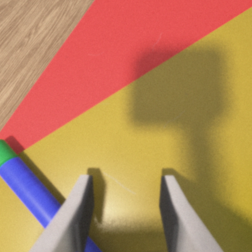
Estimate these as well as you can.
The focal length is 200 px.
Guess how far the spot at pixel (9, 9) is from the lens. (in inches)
about 43.0 inches
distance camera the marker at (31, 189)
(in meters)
about 0.090 meters
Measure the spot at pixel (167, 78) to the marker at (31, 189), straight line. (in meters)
about 0.089 meters
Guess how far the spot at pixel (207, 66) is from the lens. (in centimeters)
about 11.5 centimeters
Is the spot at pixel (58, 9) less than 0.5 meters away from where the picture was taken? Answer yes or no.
no
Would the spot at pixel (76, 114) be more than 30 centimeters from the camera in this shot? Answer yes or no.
no
